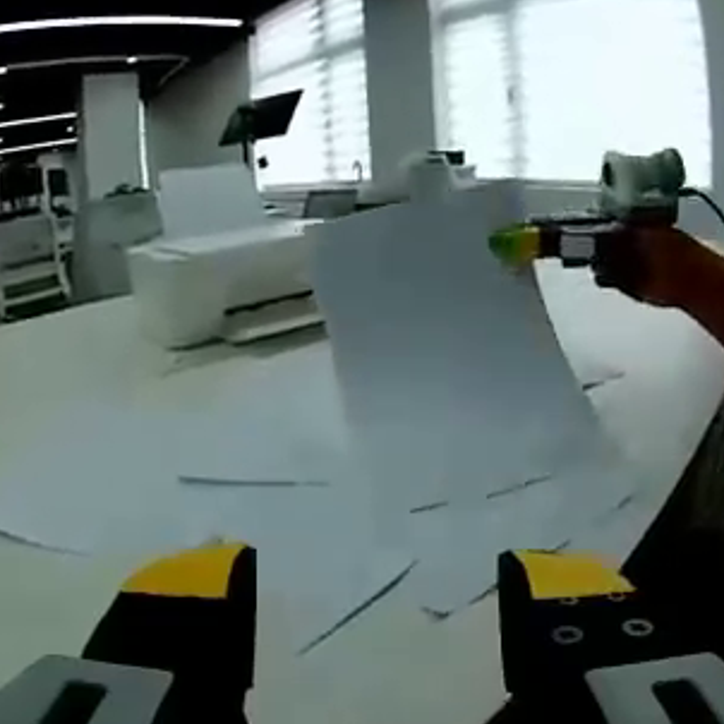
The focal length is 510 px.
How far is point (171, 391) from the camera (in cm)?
57.7
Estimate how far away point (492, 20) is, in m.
2.636
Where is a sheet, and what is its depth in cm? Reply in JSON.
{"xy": [463, 396], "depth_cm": 47.0}
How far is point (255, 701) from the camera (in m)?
0.193
